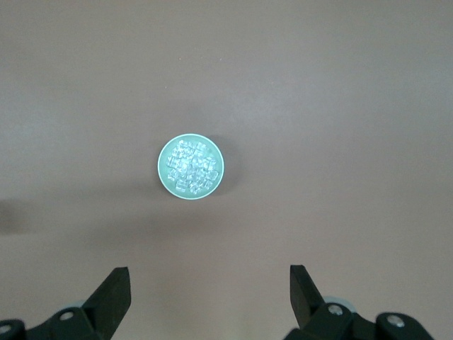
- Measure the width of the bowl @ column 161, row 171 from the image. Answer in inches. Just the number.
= 5.4
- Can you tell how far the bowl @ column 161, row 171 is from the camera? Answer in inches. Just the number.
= 22.4
